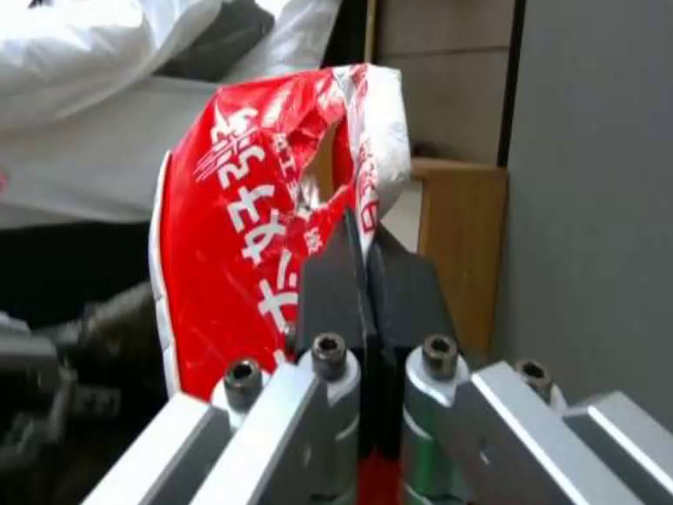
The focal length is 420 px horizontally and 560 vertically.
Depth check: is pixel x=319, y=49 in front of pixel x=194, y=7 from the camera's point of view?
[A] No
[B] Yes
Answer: A
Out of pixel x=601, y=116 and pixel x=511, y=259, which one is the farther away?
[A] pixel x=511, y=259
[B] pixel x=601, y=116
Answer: A
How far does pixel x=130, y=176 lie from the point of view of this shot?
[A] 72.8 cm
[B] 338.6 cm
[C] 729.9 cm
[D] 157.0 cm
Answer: A
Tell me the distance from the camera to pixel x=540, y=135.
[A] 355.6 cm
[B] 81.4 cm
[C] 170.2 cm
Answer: B
